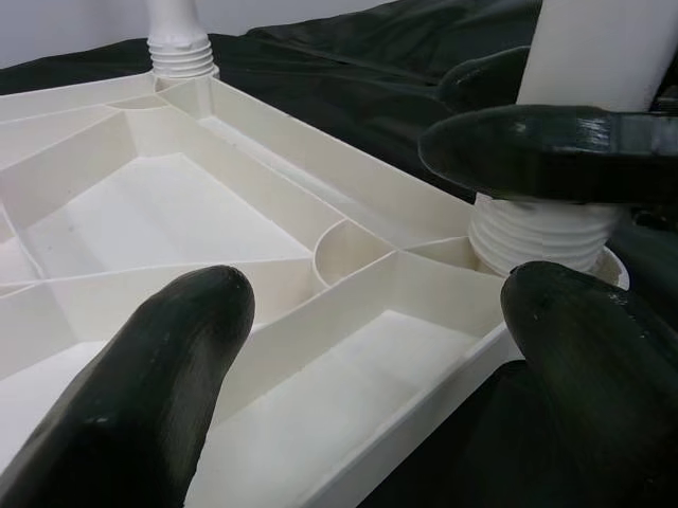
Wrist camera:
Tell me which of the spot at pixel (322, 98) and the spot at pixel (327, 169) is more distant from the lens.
the spot at pixel (322, 98)
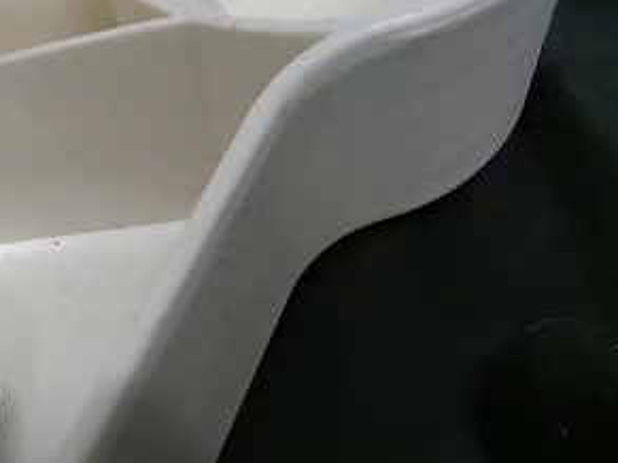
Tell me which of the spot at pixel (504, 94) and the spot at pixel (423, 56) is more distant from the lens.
the spot at pixel (504, 94)
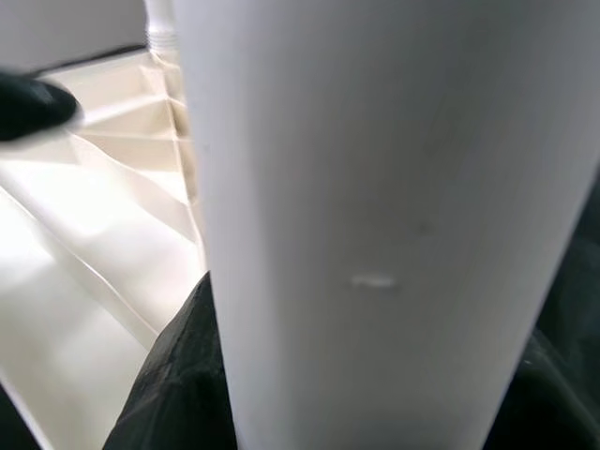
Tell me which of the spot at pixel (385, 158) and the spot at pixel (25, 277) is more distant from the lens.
the spot at pixel (25, 277)
